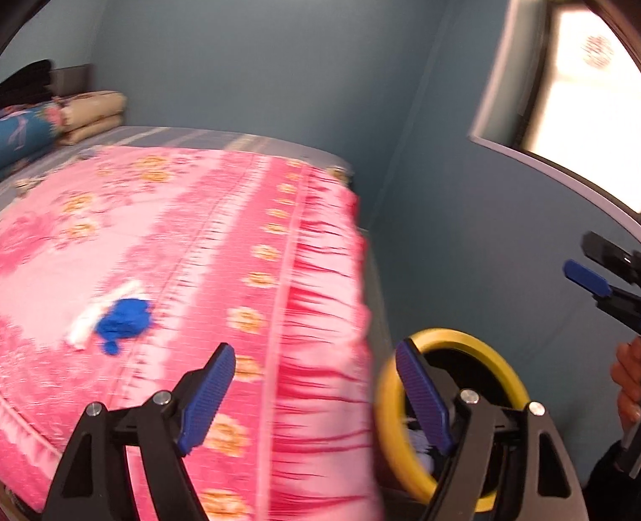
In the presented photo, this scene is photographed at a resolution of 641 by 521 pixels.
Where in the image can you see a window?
[589, 97]

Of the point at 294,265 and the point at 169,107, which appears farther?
the point at 169,107

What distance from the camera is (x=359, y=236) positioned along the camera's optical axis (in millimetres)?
683

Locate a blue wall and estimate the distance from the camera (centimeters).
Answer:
[462, 203], 76.7 centimeters

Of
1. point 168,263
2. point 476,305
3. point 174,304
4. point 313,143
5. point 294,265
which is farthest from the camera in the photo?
point 313,143

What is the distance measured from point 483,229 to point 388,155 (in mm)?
1117

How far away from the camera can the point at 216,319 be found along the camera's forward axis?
342 millimetres

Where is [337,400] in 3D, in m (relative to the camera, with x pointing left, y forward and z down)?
(-0.022, 0.287, 0.172)

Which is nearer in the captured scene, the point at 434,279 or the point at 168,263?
the point at 168,263

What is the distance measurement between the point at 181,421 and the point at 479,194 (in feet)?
2.813

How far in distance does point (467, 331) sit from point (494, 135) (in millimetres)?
716

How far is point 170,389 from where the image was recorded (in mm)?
234

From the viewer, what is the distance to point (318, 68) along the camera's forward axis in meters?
1.282

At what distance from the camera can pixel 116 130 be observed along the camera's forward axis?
4.072 feet

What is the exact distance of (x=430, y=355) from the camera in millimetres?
333

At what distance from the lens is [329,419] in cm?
26.3

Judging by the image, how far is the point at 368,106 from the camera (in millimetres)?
1404

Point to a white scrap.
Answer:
[84, 325]

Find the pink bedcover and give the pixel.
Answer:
(189,245)

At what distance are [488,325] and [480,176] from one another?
464 millimetres

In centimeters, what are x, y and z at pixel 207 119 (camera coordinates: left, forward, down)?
(76.4, 146.6, -98.0)
